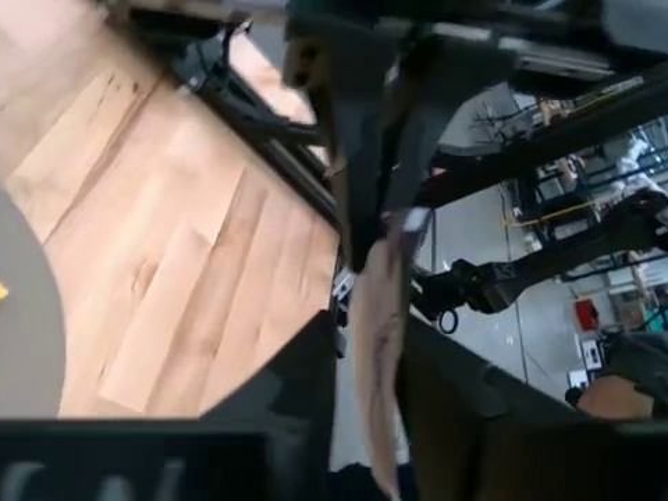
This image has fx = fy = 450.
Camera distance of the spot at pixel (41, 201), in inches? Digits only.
13.9
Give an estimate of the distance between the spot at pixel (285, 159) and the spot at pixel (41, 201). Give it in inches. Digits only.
12.9
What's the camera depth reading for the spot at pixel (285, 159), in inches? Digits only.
24.5
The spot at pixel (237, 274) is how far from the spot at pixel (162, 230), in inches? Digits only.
3.9
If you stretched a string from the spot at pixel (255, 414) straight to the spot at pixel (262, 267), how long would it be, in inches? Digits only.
19.1
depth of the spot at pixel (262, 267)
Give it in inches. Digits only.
21.2
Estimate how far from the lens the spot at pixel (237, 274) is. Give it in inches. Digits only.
19.7
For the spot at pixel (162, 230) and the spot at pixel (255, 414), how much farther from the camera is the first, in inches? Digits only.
14.9
